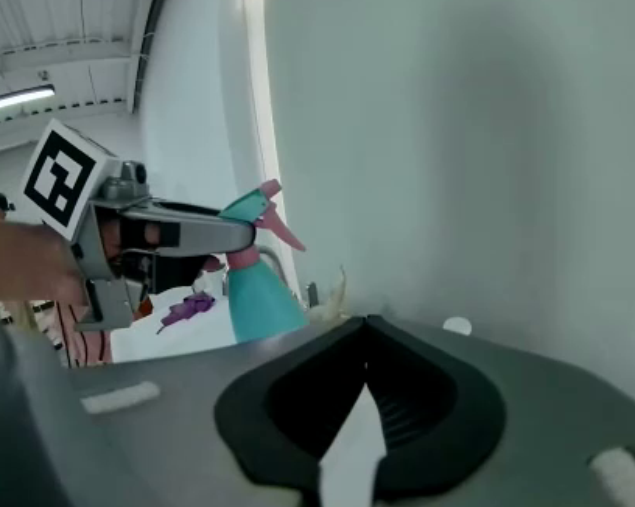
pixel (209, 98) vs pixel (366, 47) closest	Pixel (366, 47).
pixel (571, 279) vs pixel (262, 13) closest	Pixel (571, 279).
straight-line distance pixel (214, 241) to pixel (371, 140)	41.9 cm.
